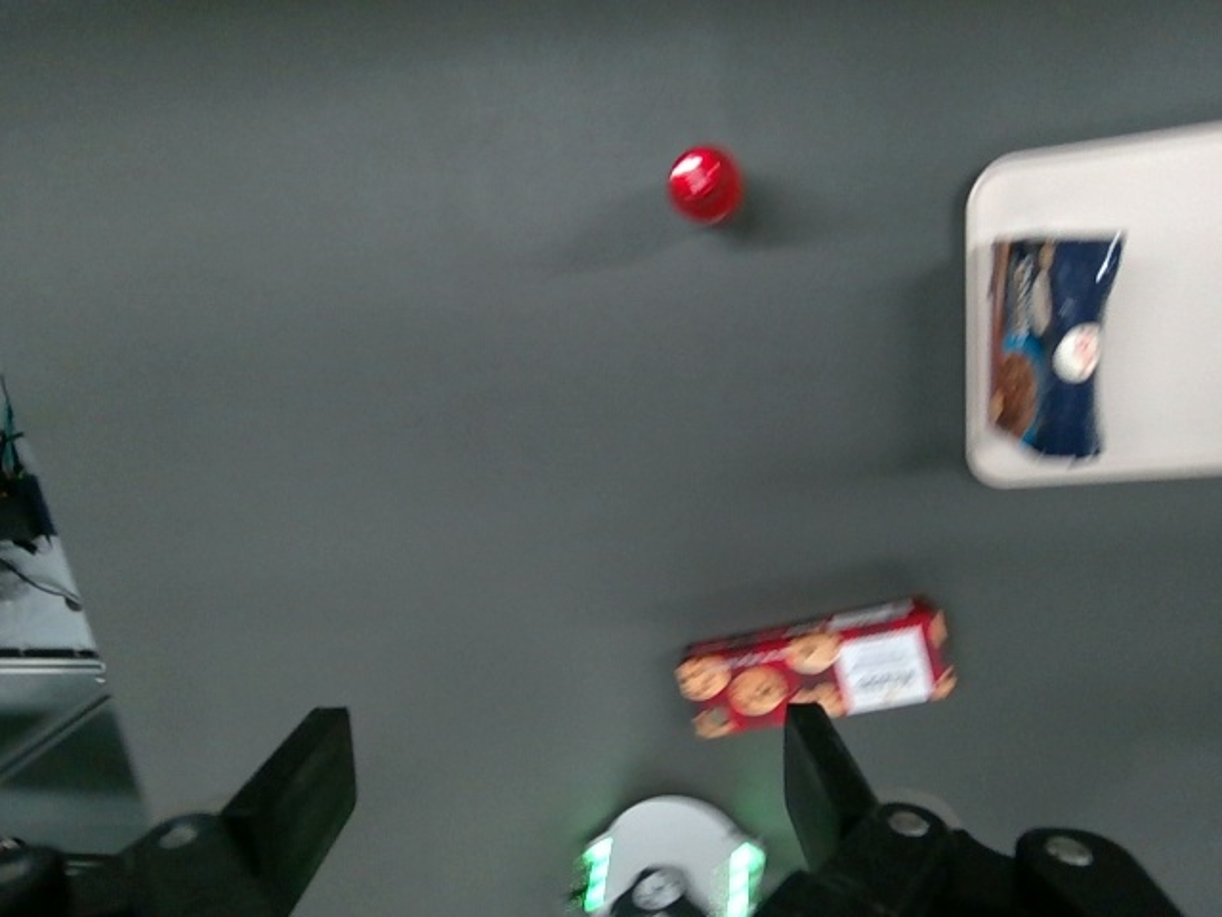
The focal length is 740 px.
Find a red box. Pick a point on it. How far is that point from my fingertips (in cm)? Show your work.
Where the fingertips would meet: at (561, 705), depth ≈ 16.3 cm
Red box: at (875, 658), depth ≈ 60.1 cm
Forward = object depth - fingertip depth = 60.1 - 16.3 = 43.8 cm
Right of the fingertips ≈ 22.3 cm
Down from the fingertips ≈ 10.2 cm
Distance = √(forward² + right² + down²) = √(43.8² + 22.3² + 10.2²) = 50.2 cm
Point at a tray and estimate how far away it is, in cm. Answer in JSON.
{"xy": [1152, 186], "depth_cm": 52.2}
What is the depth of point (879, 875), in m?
0.09
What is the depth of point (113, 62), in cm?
58.9
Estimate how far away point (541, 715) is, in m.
0.71
